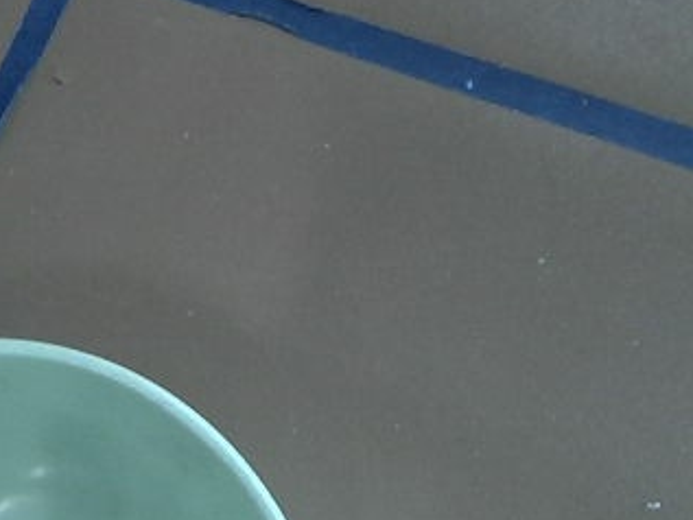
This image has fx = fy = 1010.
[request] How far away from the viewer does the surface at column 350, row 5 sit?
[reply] 263 mm.
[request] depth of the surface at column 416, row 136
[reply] 255 mm.
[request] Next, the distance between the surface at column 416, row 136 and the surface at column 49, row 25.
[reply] 103 mm.
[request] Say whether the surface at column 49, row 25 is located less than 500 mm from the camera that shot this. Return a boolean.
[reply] True
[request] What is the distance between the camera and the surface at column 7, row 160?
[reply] 258 mm.
